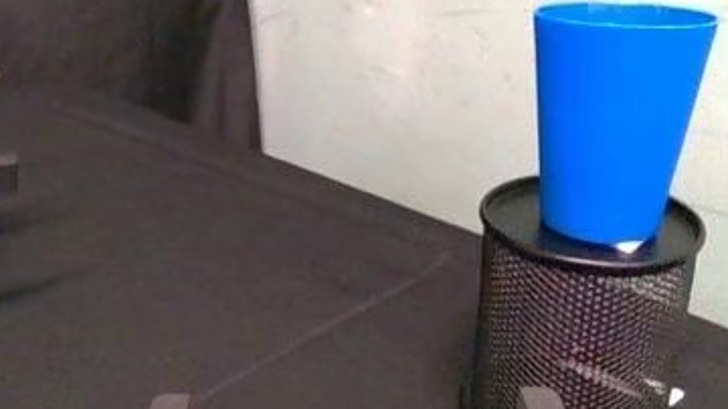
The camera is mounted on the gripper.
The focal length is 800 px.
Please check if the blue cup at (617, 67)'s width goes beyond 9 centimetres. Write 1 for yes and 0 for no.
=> 0
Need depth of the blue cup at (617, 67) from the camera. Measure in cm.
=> 26.6 centimetres.
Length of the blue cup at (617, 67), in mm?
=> 96 millimetres.
